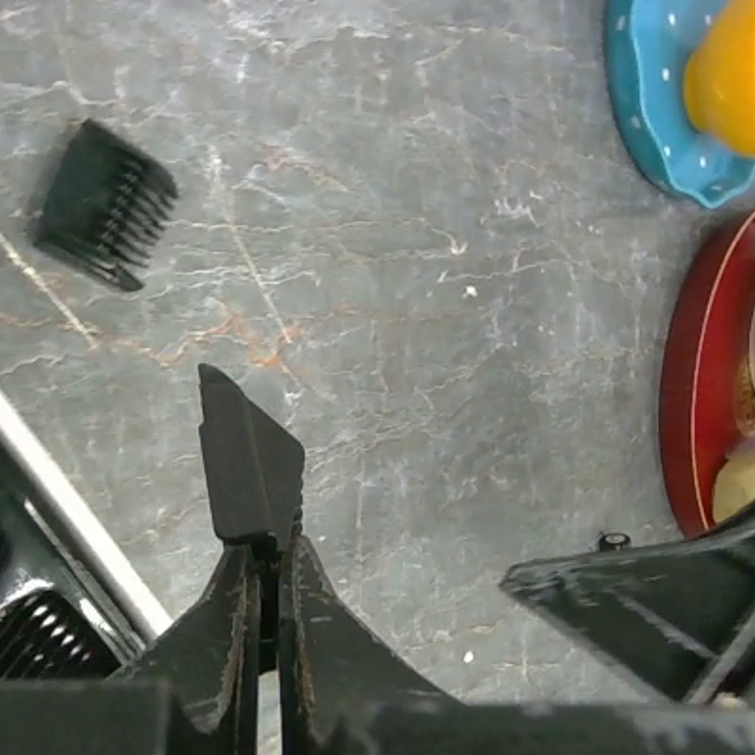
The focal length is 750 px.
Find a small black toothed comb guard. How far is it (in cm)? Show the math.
Pixel: (108, 199)
Edge pixels: (78, 267), (137, 148)
Span in the image = √((137 - 78)² + (267 - 148)²) = 133 px
Real span ≈ 4.8 cm
Distance = focal length · real span / span in the image = 750 · 4.8 / 133 = 27.1 cm
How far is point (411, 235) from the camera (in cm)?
36.3
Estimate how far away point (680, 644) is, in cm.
27.9
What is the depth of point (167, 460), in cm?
29.7
